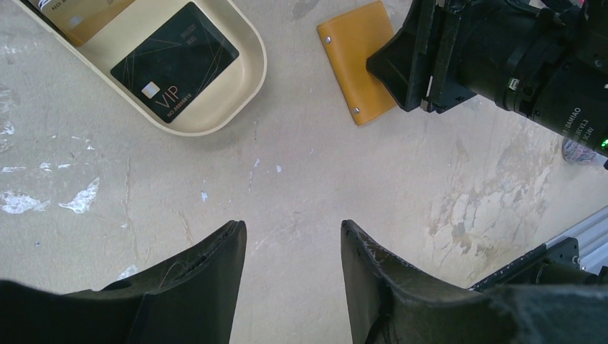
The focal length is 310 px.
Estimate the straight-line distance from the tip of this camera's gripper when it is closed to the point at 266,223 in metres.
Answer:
0.147

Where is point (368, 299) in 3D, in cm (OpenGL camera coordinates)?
(1.6, -3.4, -8.3)

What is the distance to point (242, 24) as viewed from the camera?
9.13 inches

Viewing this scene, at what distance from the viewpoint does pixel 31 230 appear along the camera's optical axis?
0.217m

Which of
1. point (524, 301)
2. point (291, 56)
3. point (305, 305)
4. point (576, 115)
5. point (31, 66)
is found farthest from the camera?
point (305, 305)

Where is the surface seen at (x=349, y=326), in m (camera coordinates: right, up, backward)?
(0.046, -0.169, -0.341)

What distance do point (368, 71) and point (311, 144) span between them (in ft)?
0.303

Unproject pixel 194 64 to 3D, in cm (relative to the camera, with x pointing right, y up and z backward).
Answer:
(-9.2, 8.9, -24.8)

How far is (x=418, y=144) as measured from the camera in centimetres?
35.9

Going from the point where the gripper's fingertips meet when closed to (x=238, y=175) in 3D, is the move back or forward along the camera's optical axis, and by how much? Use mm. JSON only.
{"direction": "forward", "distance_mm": 127}

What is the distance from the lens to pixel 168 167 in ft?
0.822

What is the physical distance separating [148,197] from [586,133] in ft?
0.981

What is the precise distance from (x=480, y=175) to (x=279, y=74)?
0.986 feet

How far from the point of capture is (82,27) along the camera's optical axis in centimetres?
20.2

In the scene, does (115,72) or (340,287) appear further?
(340,287)

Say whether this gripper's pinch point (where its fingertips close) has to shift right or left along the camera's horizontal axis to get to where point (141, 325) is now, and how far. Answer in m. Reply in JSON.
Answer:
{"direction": "left", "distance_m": 0.022}

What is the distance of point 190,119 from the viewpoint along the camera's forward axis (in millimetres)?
254

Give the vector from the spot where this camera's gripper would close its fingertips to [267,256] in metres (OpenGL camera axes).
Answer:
(-0.031, -0.053, -0.146)

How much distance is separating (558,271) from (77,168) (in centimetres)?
59.8

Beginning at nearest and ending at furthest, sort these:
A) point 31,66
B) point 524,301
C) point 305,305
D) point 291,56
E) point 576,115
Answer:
point 524,301 → point 576,115 → point 31,66 → point 291,56 → point 305,305

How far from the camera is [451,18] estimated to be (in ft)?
0.652

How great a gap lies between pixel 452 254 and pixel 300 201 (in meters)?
0.232

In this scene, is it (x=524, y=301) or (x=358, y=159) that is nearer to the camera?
(x=524, y=301)

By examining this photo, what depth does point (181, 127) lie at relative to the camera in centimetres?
25.1

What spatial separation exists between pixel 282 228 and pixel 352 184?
8.7 cm

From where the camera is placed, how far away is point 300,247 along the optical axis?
0.307 metres
